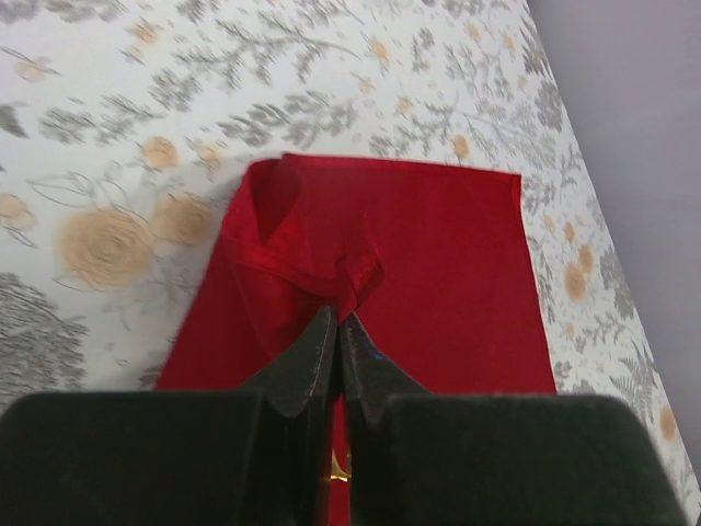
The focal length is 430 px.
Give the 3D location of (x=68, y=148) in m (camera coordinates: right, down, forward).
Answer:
(-0.132, -0.057, 0.205)

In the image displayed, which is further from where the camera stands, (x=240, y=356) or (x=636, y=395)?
(x=636, y=395)

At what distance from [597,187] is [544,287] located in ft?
0.685

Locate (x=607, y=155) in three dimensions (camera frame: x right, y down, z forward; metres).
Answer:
(0.322, -0.136, 0.516)

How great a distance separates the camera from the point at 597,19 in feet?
1.586

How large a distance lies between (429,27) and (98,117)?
292 mm

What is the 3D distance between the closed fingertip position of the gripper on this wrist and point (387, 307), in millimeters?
150

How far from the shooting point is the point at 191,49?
249mm

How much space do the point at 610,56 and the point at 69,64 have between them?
53.9 cm

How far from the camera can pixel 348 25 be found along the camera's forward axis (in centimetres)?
32.3

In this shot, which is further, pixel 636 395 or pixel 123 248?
pixel 636 395

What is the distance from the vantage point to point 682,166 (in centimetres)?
46.7

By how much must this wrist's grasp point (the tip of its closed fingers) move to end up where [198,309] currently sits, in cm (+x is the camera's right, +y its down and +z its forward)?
(-7.4, 0.4, 7.5)

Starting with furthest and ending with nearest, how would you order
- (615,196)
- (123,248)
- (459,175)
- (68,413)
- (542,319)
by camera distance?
(615,196) → (542,319) → (459,175) → (123,248) → (68,413)

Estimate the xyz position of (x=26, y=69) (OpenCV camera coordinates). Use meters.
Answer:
(-0.149, -0.093, 0.201)

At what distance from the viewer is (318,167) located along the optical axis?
0.930 ft

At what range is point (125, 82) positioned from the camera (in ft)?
0.739

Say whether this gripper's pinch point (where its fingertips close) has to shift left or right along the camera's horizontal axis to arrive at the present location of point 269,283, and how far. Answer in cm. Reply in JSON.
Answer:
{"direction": "left", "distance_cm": 3.6}

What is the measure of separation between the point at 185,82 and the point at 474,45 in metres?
0.296

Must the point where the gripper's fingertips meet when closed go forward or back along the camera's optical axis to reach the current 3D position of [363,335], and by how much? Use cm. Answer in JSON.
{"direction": "back", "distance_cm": 3.4}

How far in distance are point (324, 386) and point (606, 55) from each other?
573mm

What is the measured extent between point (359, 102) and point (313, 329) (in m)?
0.241

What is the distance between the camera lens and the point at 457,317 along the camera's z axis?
1.089 feet

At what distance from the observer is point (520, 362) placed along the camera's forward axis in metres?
0.366

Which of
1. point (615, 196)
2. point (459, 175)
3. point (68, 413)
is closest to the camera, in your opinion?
point (68, 413)

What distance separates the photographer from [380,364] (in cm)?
9.4

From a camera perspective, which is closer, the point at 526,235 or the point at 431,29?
the point at 431,29
